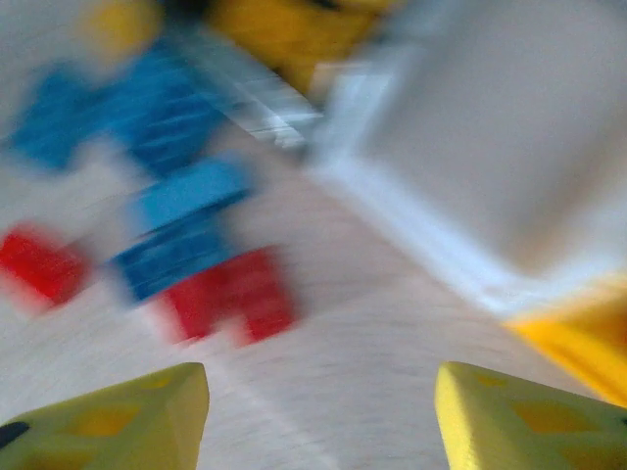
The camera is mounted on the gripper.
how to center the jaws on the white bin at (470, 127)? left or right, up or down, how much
8.6 cm right; 3.3 cm up.
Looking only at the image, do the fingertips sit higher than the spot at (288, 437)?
Yes.
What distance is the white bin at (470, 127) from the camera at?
About 21.5 cm.
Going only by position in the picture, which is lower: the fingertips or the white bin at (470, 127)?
The fingertips.
